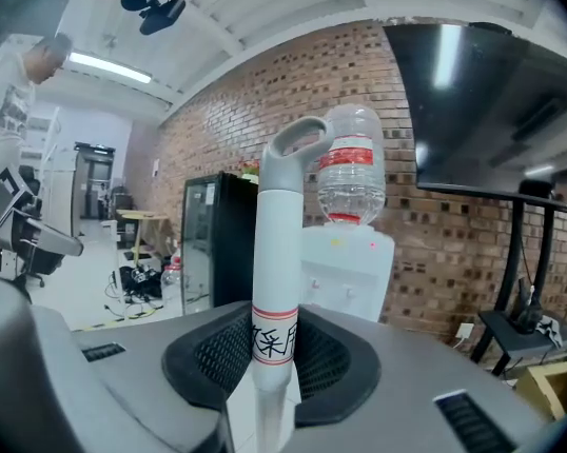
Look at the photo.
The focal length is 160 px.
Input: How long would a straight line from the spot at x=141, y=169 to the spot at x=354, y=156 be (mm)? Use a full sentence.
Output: The straight-line distance between the spot at x=141, y=169 and the spot at x=354, y=156 is 4844 mm.
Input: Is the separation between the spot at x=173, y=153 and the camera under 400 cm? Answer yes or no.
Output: yes
